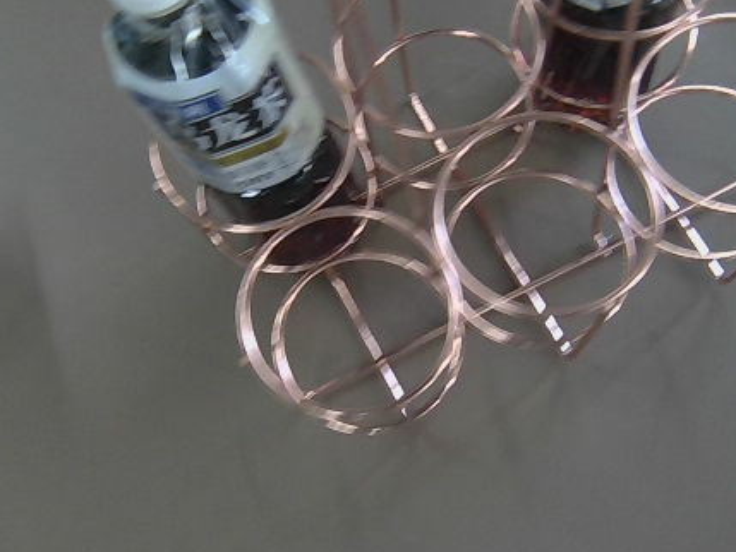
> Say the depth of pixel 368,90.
47.2 centimeters
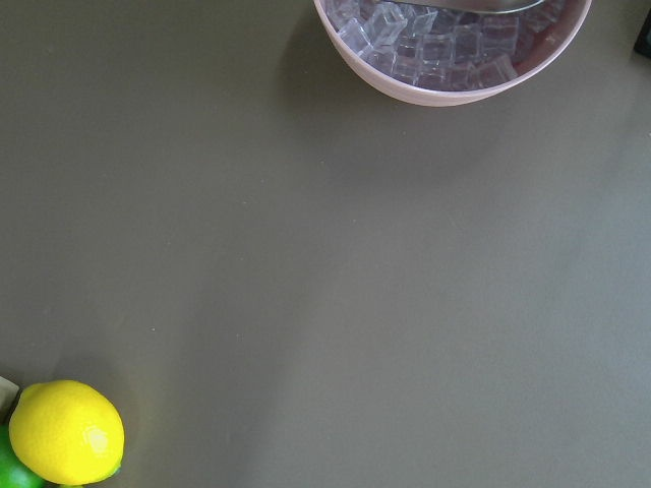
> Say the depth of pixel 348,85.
41.2 centimeters
